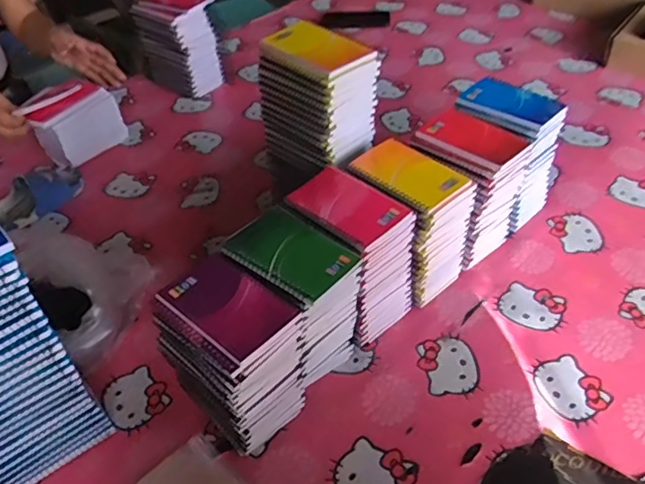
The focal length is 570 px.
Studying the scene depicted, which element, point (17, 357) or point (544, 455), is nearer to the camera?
point (17, 357)

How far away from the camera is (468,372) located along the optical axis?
695 millimetres

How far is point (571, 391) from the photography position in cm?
67.4

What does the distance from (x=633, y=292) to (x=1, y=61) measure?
48.60 inches

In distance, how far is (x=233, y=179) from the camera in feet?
3.317

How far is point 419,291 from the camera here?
752mm

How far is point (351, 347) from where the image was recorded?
0.715m

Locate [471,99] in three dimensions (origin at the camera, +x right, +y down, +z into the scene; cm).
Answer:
(21.4, -20.6, 83.2)

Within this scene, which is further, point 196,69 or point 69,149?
point 196,69

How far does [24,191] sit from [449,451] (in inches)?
30.50

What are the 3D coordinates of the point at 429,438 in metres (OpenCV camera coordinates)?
(0.119, 0.219, 0.631)

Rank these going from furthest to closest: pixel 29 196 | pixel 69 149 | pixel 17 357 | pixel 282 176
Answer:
1. pixel 69 149
2. pixel 29 196
3. pixel 282 176
4. pixel 17 357

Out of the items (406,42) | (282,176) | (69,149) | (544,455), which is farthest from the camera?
(406,42)

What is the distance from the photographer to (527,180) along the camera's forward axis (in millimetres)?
828

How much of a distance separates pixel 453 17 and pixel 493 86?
81.0 centimetres

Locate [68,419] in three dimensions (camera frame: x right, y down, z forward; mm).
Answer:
(-274, 192, 602)

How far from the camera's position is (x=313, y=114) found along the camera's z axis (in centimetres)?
71.5

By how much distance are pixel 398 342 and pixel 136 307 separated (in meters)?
0.351

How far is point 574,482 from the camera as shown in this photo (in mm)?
595

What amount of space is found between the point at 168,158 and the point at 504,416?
0.742 meters

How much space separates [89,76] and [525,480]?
3.252 ft

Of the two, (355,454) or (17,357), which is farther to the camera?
(355,454)

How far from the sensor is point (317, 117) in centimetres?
71.1
